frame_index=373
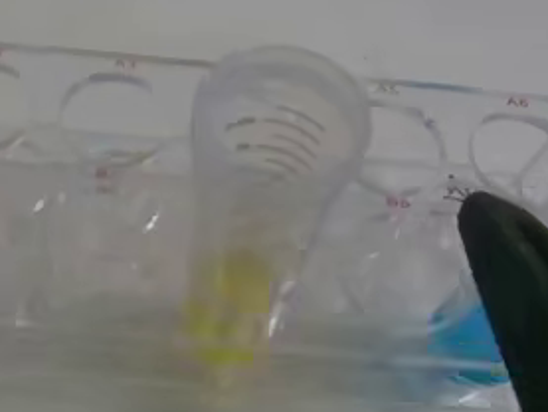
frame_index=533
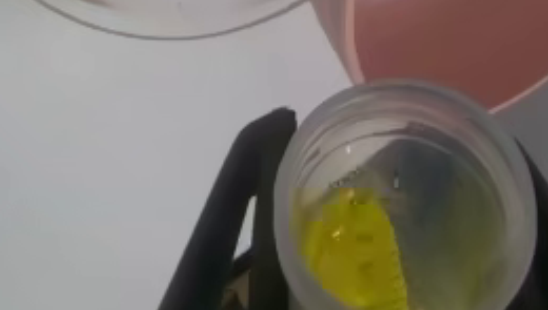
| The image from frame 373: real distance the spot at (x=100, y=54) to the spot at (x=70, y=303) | 12 cm. |
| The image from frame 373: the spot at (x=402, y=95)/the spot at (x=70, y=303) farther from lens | The spot at (x=402, y=95). |
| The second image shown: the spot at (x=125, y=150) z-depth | 28 cm. |
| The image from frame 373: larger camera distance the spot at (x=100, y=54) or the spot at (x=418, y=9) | The spot at (x=418, y=9). |
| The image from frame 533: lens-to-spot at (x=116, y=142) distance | 27 cm. |
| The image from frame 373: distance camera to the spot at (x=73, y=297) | 20 cm. |
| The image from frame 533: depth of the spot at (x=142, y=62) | 25 cm. |
